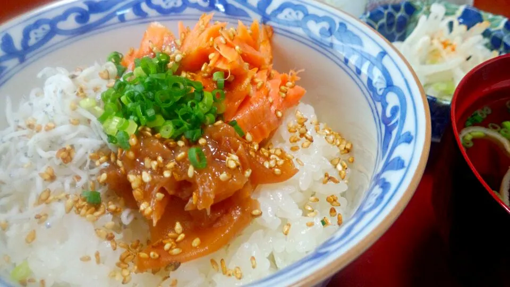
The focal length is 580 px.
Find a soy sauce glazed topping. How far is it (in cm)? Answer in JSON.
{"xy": [193, 188], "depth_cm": 16.9}
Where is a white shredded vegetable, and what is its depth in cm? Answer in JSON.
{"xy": [444, 51], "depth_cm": 27.7}
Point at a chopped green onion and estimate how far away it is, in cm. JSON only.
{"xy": [158, 101], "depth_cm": 17.6}
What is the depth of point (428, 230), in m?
0.210
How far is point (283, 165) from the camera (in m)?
0.183
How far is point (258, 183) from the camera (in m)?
0.182
